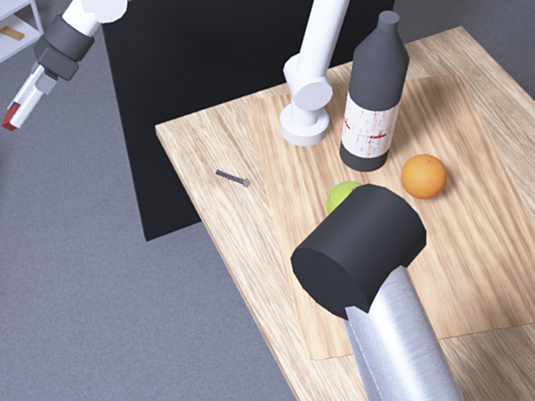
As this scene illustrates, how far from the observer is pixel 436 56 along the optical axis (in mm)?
1510

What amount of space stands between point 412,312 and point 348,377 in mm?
433

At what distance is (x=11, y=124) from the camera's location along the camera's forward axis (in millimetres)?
1176

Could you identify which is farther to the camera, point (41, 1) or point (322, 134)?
point (41, 1)

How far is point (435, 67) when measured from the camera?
1490mm

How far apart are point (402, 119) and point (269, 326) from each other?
50.7 centimetres

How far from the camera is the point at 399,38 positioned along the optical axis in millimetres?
1118

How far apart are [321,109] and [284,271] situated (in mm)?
339

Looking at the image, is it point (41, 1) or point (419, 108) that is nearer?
point (419, 108)

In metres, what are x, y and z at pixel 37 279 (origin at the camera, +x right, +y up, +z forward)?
(-0.631, -0.216, 2.006)

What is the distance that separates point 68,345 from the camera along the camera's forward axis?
1889 mm

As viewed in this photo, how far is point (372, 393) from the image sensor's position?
2.673ft

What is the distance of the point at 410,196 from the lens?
128.3cm

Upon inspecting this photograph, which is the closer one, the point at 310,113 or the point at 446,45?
the point at 310,113

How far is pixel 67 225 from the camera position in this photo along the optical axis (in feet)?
6.948

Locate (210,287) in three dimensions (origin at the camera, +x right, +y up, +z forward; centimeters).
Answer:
(-15.6, -23.9, 200.1)

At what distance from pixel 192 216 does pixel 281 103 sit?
76.0 centimetres
